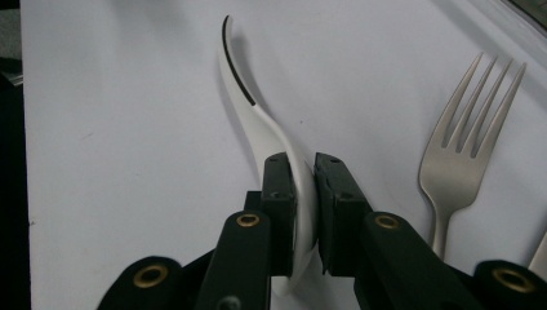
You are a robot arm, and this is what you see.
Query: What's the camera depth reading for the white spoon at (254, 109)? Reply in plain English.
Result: I'd say 12.9 cm.
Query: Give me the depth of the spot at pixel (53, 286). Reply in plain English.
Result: It's 11.6 cm away.
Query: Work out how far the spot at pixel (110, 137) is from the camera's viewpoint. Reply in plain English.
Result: Estimated at 14.3 cm.
